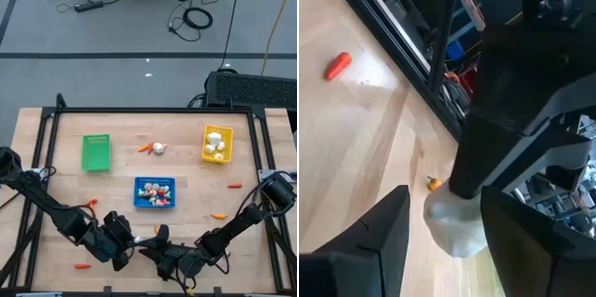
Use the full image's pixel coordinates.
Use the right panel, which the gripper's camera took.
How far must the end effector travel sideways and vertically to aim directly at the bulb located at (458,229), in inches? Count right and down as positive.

[0.2, 0.6]

